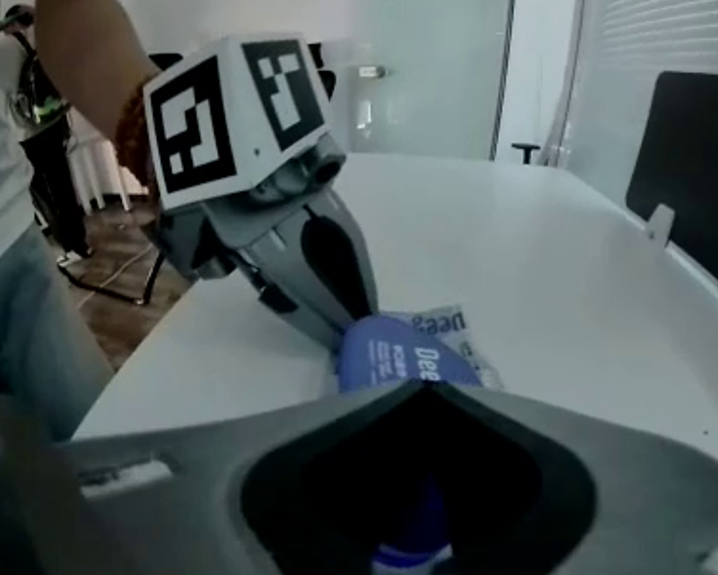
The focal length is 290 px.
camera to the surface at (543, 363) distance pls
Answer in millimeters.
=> The surface at (543, 363) sits about 178 mm away.
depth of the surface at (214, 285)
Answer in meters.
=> Roughly 0.28 m from the viewpoint.
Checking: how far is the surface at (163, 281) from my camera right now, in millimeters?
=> It's roughly 1408 mm from the lens.
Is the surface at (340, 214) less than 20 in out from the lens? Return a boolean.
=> True
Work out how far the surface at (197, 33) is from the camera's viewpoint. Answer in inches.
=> It's 61 in away.
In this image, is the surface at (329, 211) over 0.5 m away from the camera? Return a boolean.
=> False
